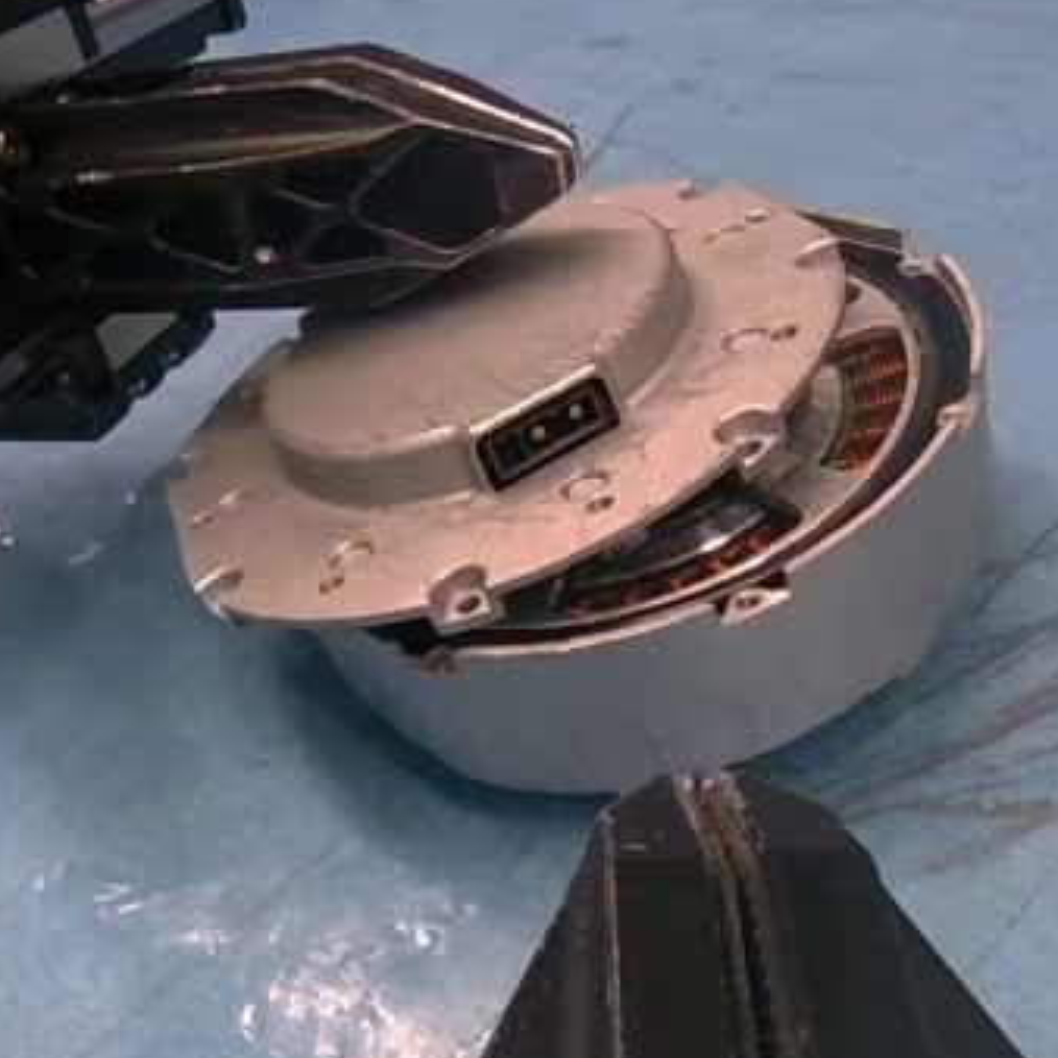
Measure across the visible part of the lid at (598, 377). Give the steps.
True span ≈ 8.8 cm
Endpoints: (189, 572), (839, 263)
Span in the image = sqrt((839 - 189)^2 + (572 - 263)^2) = 720 px
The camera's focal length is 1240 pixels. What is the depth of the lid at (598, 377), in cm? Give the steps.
Distance from the camera = focal length * true span / span in the image = 1240 * 8.8 / 720 = 15.2 cm
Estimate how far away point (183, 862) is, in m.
0.176
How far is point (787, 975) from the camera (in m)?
0.069
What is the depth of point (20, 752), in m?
0.201
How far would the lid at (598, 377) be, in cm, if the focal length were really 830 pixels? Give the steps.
Distance from the camera = focal length * true span / span in the image = 830 * 8.8 / 720 = 10.1 cm
